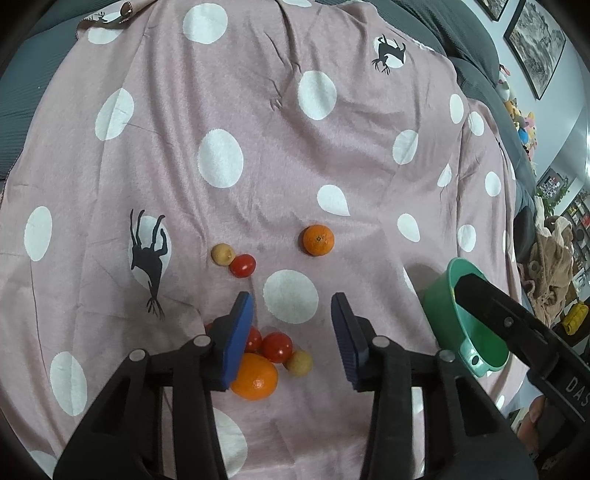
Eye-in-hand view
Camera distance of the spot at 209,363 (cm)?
6.8 cm
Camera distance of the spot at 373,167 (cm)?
36.6 cm
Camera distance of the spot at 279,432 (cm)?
15.0 cm
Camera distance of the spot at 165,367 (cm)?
6.1 cm
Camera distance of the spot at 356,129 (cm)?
31.2 cm
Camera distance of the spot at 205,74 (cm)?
20.5 cm
